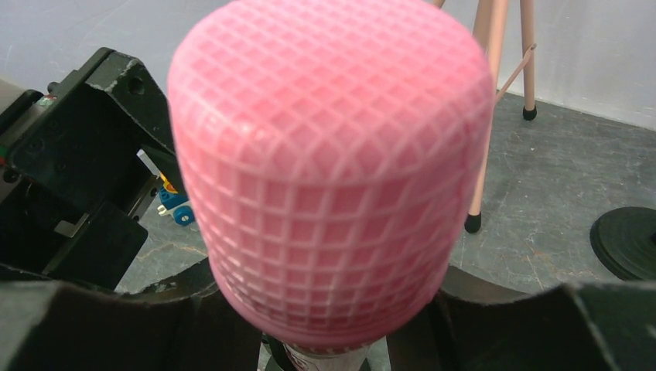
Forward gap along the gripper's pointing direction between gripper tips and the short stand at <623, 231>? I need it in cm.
roughly 11.6cm
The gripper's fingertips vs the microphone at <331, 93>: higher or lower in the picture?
lower
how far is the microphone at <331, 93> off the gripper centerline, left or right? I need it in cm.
0.2cm to the right
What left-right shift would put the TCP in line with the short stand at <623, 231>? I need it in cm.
33.7cm to the right
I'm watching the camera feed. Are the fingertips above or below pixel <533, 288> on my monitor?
above
